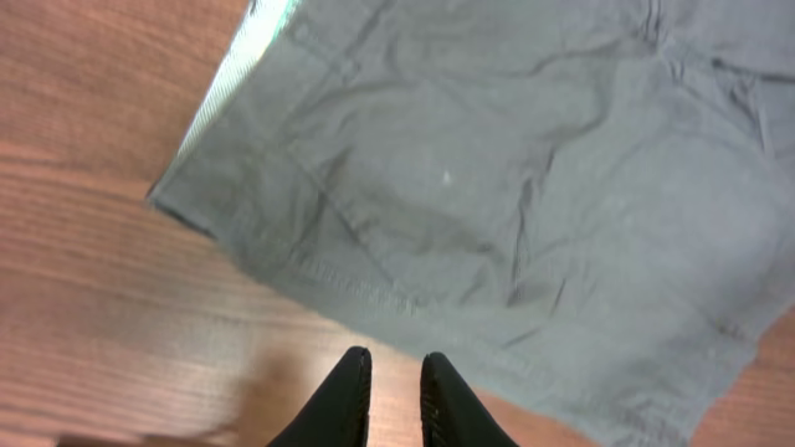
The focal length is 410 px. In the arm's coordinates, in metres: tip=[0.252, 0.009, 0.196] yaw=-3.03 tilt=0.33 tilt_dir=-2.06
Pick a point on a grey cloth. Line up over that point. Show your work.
Grey cloth: pixel (490, 171)
Where the gripper would land: (346, 222)
Error right in the image ≈ 0.105 m
Error up in the image ≈ 0.035 m
Image right, in the arm's axes = (cos(yaw), sin(yaw)) = (cos(-3.03), sin(-3.03)) = (-0.994, -0.111)
Image up, in the arm's axes = (-sin(yaw), cos(yaw)) = (0.111, -0.994)
Move = error right × image right + error up × image up = 0.105 × (-0.994, -0.111) + 0.035 × (0.111, -0.994) = (-0.100, -0.046) m
Target = tip + move = (0.252, 0.009) + (-0.100, -0.046) = (0.152, -0.037) m
Length of the move = √((-0.100)² + (-0.046)²) = 0.110 m
Lined up before the move (within 0.02 m)? 0.110 ≥ 0.02, so no
